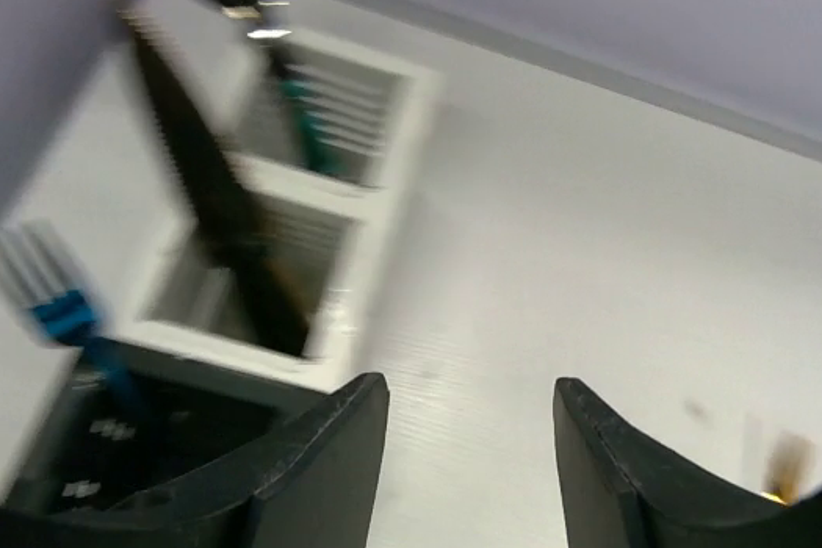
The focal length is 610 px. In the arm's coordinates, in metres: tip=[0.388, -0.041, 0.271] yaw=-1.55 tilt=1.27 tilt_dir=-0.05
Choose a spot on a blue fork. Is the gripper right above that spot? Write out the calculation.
Blue fork: pixel (39, 277)
Where the gripper would land: (395, 491)
Offset right in the image: about -0.149 m
Offset up in the image: about 0.058 m
Image right, in the arm's axes = (cos(yaw), sin(yaw)) = (cos(-1.55), sin(-1.55)) = (0.021, -1.000)
Image up, in the arm's axes = (-sin(yaw), cos(yaw)) = (1.000, 0.021)
Move = offset right * image right + offset up * image up = -0.149 * (0.021, -1.000) + 0.058 * (1.000, 0.021) = (0.055, 0.150) m
New position = tip + move = (0.388, -0.041) + (0.055, 0.150) = (0.443, 0.109) m
Length of the move = sqrt(0.055^2 + 0.150^2) = 0.160 m
Lined up (within 0.02 m)? 0.160 >= 0.02, so no
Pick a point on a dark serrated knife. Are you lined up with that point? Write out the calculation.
Dark serrated knife: pixel (235, 237)
Where the gripper would land: (395, 491)
Offset right in the image: about -0.092 m
Offset up in the image: about 0.104 m
Image right, in the arm's axes = (cos(yaw), sin(yaw)) = (cos(-1.55), sin(-1.55)) = (0.021, -1.000)
Image up, in the arm's axes = (-sin(yaw), cos(yaw)) = (1.000, 0.021)
Move = offset right * image right + offset up * image up = -0.092 * (0.021, -1.000) + 0.104 * (1.000, 0.021) = (0.102, 0.094) m
New position = tip + move = (0.388, -0.041) + (0.102, 0.094) = (0.490, 0.053) m
Length of the move = sqrt(0.102^2 + 0.094^2) = 0.139 m
Lined up (within 0.02 m)? 0.139 >= 0.02, so no
